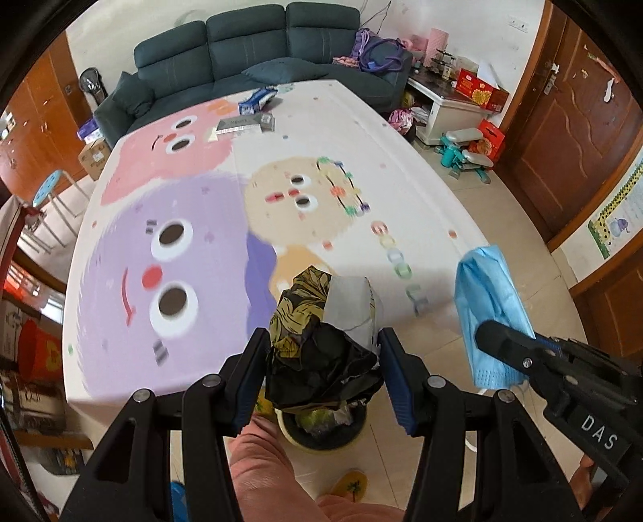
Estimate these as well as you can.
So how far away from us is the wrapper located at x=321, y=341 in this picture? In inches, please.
The wrapper located at x=321, y=341 sits about 3.7 in away.

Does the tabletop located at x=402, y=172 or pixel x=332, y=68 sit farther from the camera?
That would be pixel x=332, y=68.

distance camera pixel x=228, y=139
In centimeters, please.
Roughly 38.7 cm.

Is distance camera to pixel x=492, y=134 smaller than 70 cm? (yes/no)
no

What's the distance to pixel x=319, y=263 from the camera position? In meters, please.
Maybe 0.269 m.

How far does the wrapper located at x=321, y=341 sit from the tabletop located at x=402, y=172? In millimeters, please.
Best guess: 340 mm.

